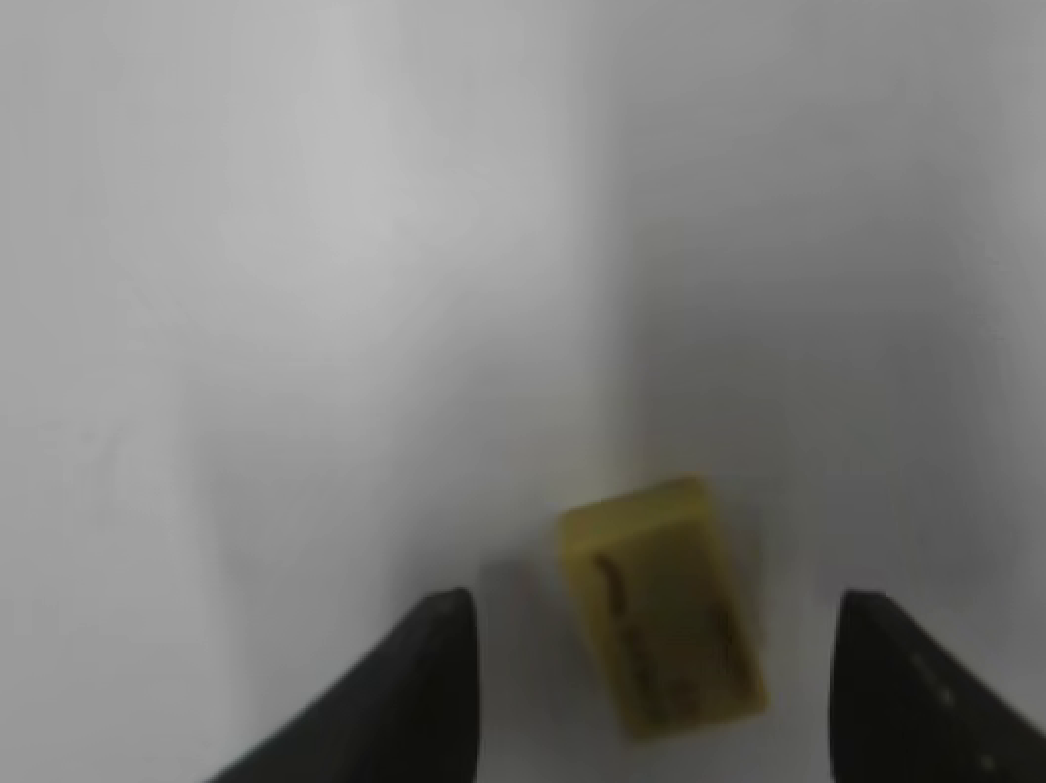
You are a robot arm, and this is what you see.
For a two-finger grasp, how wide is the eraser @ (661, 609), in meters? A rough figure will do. Something like 0.02 meters.
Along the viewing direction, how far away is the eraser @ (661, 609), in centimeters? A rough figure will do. I'd estimate 13 centimeters.
